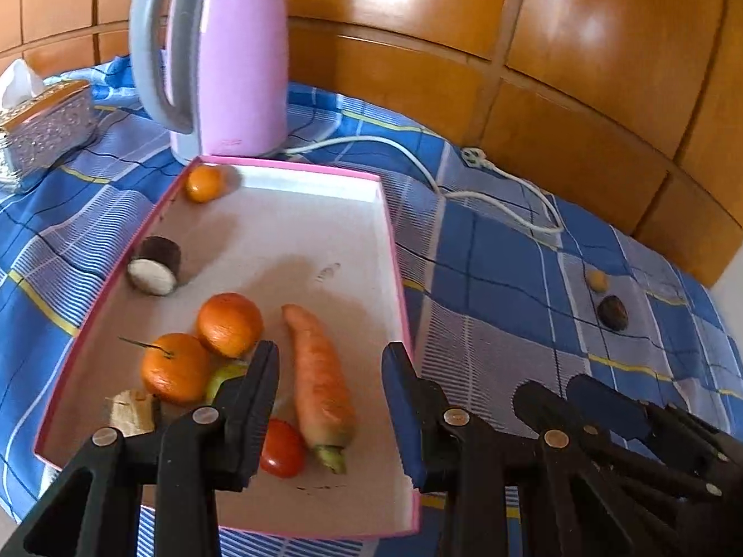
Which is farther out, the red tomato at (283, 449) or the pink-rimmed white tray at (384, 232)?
pink-rimmed white tray
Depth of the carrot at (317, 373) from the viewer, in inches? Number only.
6.6
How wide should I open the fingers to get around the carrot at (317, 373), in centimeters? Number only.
2.7
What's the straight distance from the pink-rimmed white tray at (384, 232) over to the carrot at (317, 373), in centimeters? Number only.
13.6
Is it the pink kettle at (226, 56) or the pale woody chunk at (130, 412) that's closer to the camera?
pale woody chunk
